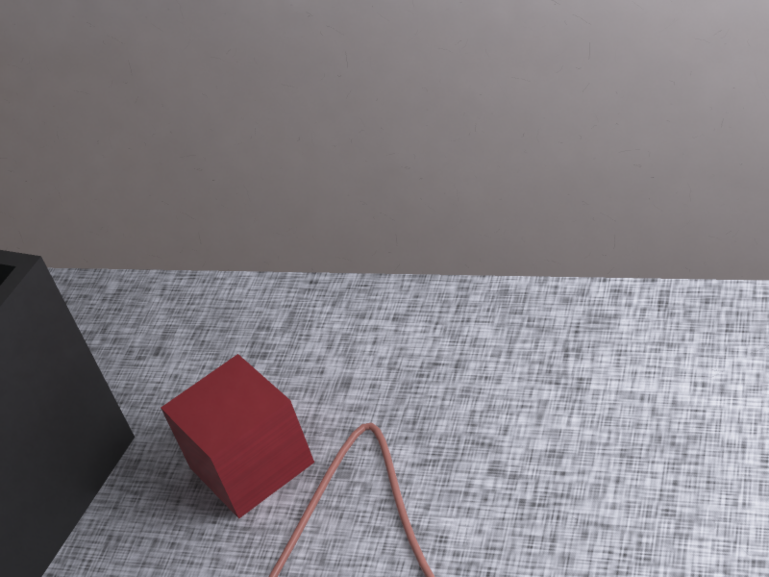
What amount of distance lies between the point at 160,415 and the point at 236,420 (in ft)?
0.29

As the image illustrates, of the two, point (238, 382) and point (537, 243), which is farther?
point (537, 243)

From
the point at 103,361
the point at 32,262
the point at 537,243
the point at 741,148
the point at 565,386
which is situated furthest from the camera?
the point at 537,243

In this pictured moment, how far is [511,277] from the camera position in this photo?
2.240ft

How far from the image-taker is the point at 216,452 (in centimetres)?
58.0

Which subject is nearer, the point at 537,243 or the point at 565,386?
the point at 565,386

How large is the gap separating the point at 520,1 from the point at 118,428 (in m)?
0.36

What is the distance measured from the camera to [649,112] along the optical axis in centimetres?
84.4

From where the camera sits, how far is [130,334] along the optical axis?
71.3 centimetres

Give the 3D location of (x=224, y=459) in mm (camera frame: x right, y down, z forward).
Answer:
(-69, 73, 584)

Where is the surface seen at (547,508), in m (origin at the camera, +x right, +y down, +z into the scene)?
(0.069, 0.093, 0.575)

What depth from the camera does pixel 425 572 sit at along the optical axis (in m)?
0.56

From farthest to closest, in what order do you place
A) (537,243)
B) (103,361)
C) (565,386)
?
(537,243) > (103,361) > (565,386)

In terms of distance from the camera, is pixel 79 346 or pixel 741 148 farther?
pixel 741 148

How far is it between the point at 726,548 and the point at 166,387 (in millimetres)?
286

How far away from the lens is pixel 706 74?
81.5 centimetres

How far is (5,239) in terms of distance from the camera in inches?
42.78

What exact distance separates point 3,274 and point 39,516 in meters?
0.11

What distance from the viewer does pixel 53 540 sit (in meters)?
0.61

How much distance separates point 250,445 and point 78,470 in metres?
0.09

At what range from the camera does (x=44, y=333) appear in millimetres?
587

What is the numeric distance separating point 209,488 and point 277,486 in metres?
0.03

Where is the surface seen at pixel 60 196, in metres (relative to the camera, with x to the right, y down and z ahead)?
(-0.247, -0.070, 1.034)
